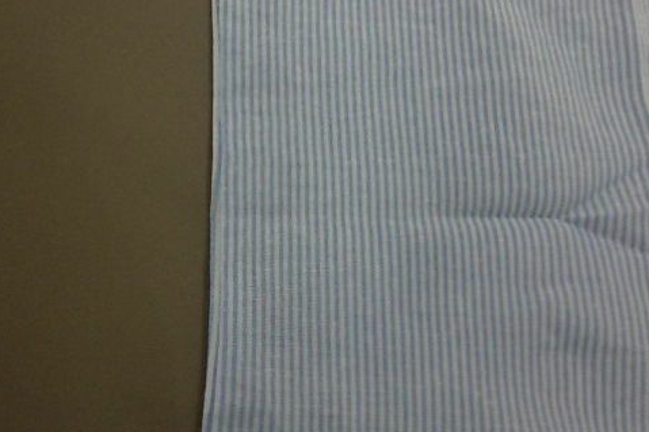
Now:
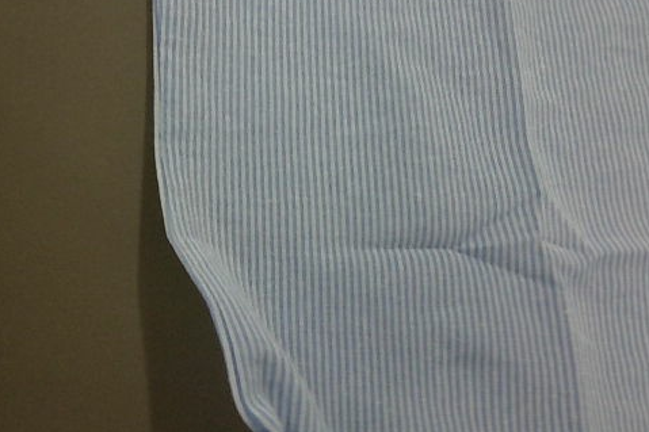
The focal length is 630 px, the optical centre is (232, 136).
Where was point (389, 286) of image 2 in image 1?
[487, 261]
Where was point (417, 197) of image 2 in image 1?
[519, 158]
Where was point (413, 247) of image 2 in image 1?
[514, 215]
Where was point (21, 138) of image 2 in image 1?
[65, 91]
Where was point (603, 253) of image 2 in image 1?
out of view
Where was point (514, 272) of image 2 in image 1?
[630, 246]
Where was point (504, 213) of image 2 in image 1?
[619, 177]
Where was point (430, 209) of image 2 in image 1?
[533, 172]
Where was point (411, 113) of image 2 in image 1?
[509, 62]
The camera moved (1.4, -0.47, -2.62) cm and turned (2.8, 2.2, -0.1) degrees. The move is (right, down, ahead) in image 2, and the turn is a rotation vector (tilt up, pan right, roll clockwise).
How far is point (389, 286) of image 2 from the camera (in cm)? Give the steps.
Match in image 1: (487, 261)
Lens distortion: small
With the camera's turn undone = (487, 261) rotated by (-2.8, -2.2, 0.1) degrees = (462, 292)
Parallax in x = 462 - 389 = 73 px
Pixels from centre = 462 - 232 = 230 px
Depth = (focal length * move right - pixels from centre * move ahead) / parallax = (630 * 1.4 - 230 * (-2.62)) / 73 = (882 - (-602.6)) / 73 = 1484.6 / 73 = 20.3 cm
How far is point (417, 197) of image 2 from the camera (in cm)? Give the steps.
Match in image 1: (519, 158)
Lens distortion: small
With the camera's turn undone = (519, 158) rotated by (-2.8, -2.2, 0.1) degrees = (491, 189)
Parallax in x = 491 - 417 = 74 px
Pixels from centre = 491 - 232 = 259 px
Depth = (focal length * move right - pixels from centre * move ahead) / parallax = (630 * 1.4 - 259 * (-2.62)) / 74 = (882 - (-678.58)) / 74 = 1560.58 / 74 = 21.1 cm
